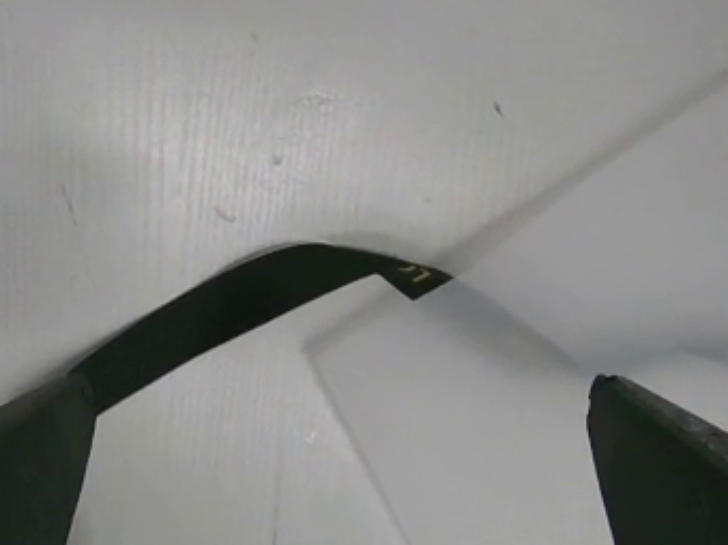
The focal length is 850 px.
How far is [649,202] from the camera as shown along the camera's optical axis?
410mm

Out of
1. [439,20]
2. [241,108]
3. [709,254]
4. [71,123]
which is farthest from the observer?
[709,254]

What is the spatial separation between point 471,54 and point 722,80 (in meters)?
0.14

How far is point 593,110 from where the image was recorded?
385mm

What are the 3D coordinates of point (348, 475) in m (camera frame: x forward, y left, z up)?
(0.367, 0.007, -0.089)

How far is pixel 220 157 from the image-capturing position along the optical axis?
0.31 m

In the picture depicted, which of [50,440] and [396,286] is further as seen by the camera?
[396,286]

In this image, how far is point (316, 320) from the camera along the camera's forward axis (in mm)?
344

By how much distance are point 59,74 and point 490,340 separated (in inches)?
8.41

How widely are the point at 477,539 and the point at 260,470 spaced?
0.12 meters

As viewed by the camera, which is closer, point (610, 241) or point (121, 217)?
point (121, 217)

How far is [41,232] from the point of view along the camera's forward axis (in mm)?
290

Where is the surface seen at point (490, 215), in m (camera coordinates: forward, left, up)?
(0.371, -0.055, 0.025)

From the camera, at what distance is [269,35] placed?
0.31 m

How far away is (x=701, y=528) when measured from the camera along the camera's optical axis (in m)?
0.10

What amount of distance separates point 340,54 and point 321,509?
191 millimetres

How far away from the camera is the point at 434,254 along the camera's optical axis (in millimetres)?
363

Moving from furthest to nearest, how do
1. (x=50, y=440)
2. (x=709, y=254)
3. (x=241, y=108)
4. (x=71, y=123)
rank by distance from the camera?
(x=709, y=254)
(x=241, y=108)
(x=71, y=123)
(x=50, y=440)

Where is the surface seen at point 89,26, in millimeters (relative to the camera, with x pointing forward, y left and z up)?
(284, 93, 83)

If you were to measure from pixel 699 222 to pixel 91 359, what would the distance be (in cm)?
30.1

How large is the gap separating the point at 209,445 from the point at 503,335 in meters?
0.14

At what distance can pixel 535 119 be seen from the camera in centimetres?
37.2

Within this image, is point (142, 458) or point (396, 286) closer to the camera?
point (142, 458)
